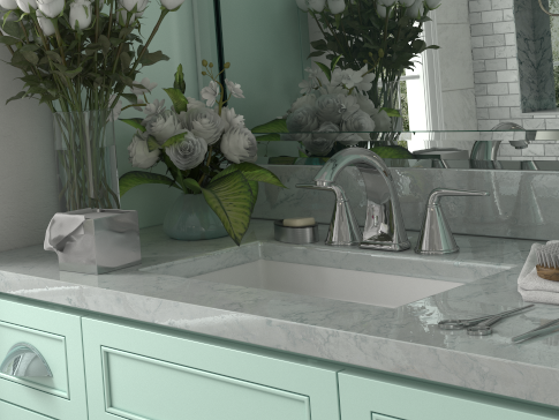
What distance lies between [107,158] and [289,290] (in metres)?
0.47

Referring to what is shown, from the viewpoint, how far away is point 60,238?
1.98 metres

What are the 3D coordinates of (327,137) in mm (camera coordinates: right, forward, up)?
(109, 2344, 164)

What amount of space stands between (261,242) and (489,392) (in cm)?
92

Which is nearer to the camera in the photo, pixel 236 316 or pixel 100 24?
pixel 236 316

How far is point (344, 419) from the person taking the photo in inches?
58.3

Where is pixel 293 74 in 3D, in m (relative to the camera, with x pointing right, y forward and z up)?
(0.03, 2.40, 0.32)

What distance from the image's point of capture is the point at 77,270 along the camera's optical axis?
6.48ft

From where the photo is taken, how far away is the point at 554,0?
1940 millimetres

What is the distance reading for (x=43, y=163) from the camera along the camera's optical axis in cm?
234

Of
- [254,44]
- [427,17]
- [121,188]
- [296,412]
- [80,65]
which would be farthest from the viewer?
[254,44]

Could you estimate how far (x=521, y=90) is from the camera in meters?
2.02

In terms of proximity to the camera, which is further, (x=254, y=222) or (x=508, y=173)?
(x=254, y=222)

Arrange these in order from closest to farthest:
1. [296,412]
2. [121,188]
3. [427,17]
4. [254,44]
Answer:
[296,412] → [427,17] → [121,188] → [254,44]

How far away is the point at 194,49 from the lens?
2594 millimetres

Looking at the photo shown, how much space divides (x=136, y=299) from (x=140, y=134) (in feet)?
1.97

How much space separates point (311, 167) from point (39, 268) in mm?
689

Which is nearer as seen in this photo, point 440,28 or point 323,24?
point 440,28

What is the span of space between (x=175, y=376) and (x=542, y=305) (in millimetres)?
594

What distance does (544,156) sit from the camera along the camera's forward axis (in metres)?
1.99

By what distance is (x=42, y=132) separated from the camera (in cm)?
233

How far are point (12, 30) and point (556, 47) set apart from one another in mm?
1078

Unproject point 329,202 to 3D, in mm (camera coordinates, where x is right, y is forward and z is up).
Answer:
(111, 2370, 19)
